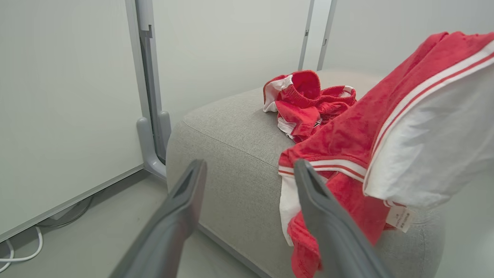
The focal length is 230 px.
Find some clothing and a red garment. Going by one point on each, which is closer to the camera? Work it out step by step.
Clothing: pixel (397, 152), depth ≈ 19.2 cm
Red garment: pixel (339, 149), depth ≈ 27.9 cm
Compare the depths: 19.2 < 27.9
Closer: clothing
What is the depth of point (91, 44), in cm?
54.0
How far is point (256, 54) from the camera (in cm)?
110.7
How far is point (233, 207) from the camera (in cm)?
44.2
